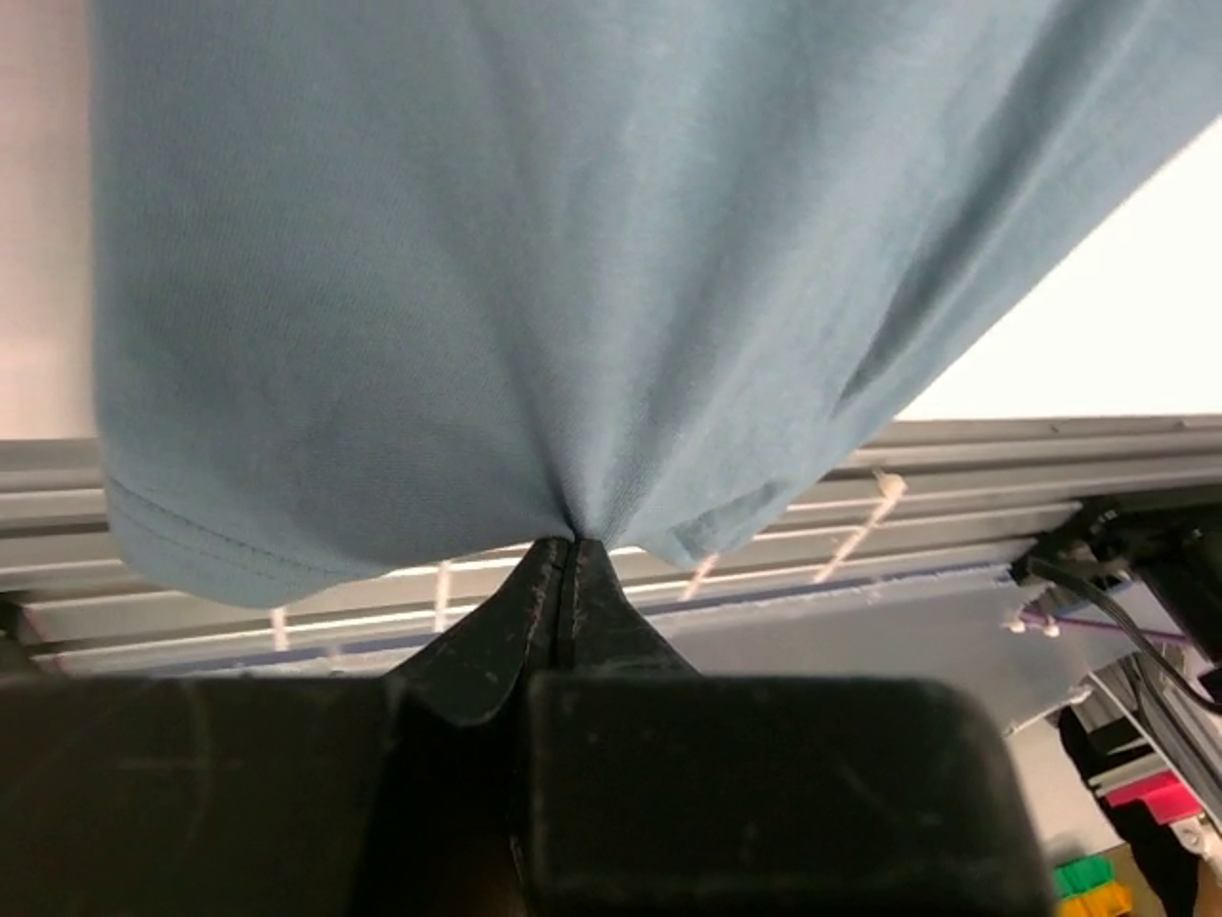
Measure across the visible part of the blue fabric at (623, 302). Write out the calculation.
Real size ≈ 19.9 cm
Opposite edges: (96, 302), (1012, 302)
Size in pixels = 1012 − 96 = 916 px
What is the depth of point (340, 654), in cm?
26.2
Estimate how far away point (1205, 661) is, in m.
0.36
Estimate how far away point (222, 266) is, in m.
0.12
